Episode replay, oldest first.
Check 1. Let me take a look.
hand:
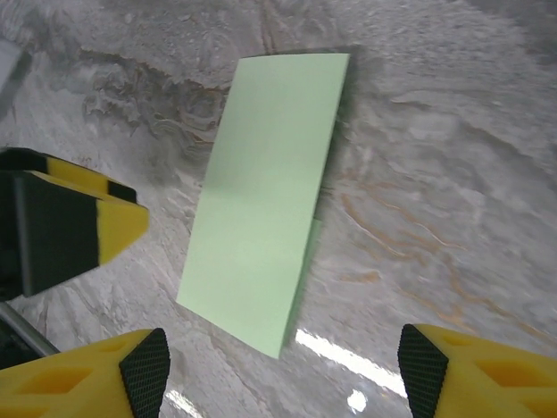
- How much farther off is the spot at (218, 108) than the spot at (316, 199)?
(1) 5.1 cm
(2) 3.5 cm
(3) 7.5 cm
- 1
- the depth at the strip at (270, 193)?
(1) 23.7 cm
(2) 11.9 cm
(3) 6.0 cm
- 1
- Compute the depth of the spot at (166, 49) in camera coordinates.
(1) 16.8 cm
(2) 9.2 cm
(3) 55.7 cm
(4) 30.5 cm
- 4
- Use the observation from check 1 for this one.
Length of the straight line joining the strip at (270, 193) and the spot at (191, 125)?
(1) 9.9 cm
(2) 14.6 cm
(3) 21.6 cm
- 1
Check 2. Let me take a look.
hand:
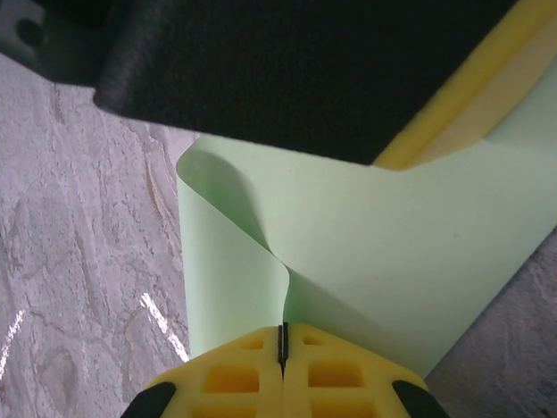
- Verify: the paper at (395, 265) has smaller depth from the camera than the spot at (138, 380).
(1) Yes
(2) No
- 1
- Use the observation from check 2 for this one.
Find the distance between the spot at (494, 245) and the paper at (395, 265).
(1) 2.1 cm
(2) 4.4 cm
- 1
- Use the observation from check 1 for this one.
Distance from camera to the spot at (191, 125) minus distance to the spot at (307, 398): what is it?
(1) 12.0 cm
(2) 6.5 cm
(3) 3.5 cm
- 2
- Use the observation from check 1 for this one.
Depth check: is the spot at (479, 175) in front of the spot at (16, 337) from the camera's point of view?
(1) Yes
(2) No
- 1
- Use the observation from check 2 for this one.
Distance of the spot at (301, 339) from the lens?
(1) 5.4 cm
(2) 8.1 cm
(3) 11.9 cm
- 2
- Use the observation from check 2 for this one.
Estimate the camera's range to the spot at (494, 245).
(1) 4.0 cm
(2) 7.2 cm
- 2
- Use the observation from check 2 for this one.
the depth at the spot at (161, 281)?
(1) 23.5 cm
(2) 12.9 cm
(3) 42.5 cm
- 2
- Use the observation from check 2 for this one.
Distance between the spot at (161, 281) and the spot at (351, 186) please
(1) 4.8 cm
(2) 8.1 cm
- 2
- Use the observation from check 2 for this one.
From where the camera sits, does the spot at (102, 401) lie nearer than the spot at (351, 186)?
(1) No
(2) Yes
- 1
